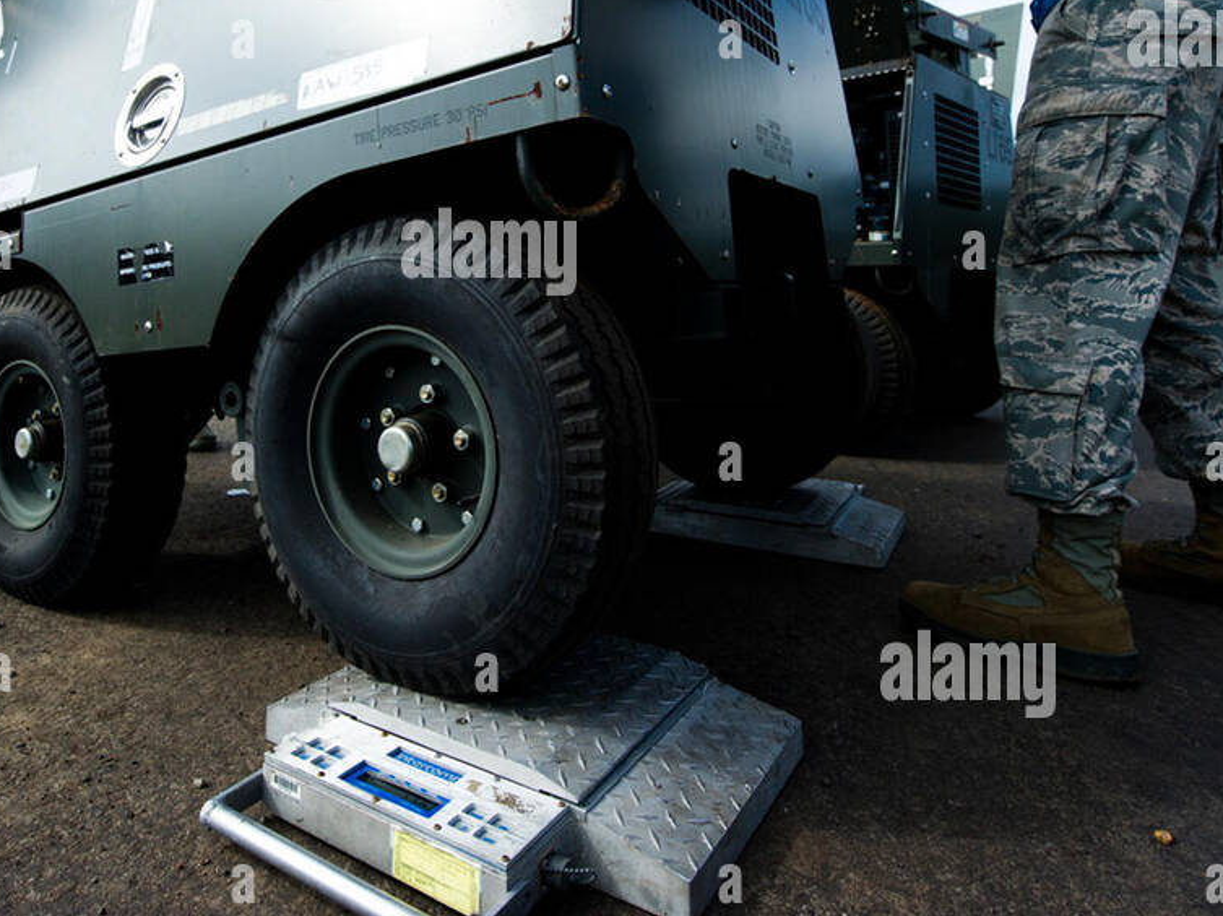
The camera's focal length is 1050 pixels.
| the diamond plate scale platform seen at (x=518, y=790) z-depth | 1.0 meters |
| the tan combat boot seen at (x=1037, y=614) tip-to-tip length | 0.3 meters |
